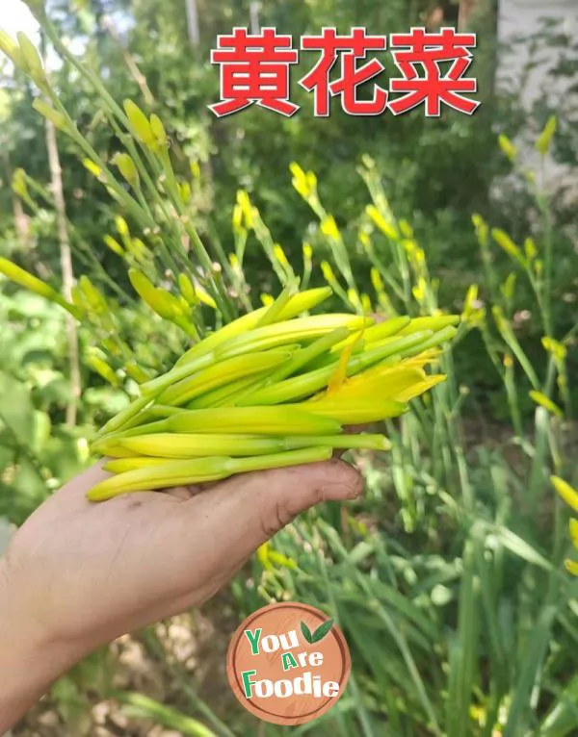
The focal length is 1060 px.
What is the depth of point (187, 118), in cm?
66.1
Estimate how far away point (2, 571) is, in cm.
49.4
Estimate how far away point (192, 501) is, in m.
0.477
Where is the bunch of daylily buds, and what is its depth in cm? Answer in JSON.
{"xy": [270, 394], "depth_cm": 47.6}
